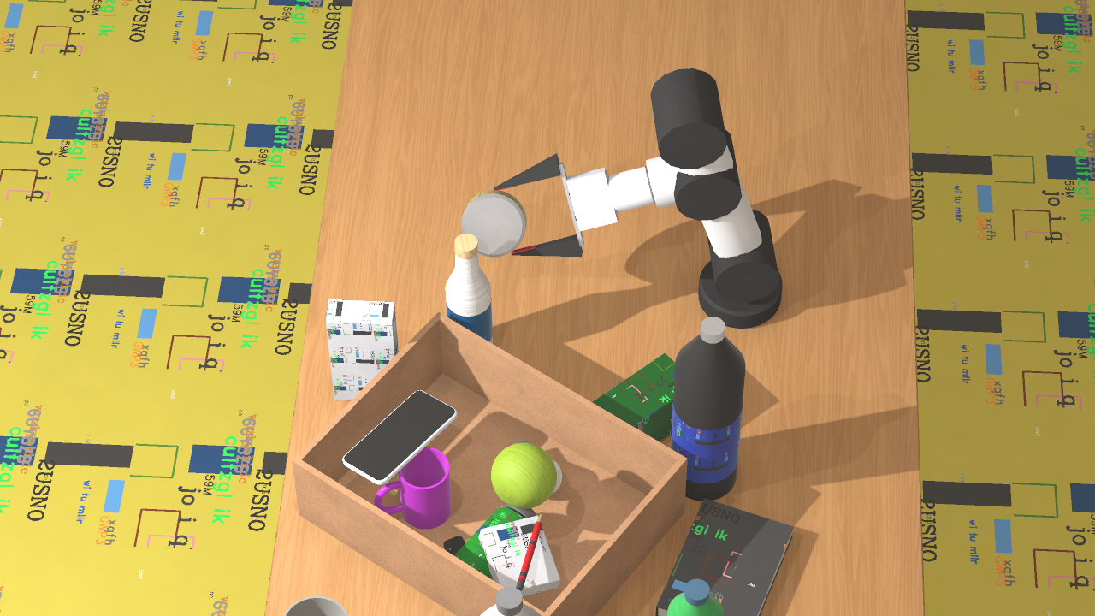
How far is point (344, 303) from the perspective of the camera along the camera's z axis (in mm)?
3596

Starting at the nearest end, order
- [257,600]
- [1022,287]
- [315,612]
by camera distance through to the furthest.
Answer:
[315,612] < [257,600] < [1022,287]

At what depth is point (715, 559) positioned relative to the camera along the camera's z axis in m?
3.517

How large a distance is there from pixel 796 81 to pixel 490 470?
828mm

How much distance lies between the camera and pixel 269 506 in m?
4.515

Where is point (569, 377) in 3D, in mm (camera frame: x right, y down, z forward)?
(29, 94, 3730)

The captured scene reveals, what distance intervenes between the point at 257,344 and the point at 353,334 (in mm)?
1158

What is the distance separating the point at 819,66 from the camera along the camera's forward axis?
4090mm

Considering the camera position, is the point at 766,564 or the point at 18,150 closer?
the point at 766,564

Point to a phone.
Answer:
(399,437)

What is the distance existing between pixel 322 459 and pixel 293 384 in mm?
1131

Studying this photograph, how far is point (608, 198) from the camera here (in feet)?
11.858

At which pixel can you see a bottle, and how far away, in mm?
(469, 290), 3620 mm

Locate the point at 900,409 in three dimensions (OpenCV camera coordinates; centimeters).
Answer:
(47.1, 13.5, 369.3)

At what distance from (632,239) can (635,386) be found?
32.9cm

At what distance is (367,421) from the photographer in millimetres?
3608

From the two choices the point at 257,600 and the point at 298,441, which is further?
the point at 257,600

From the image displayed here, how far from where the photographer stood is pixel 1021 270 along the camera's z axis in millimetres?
4819

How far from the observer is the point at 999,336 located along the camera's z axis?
4.728 meters
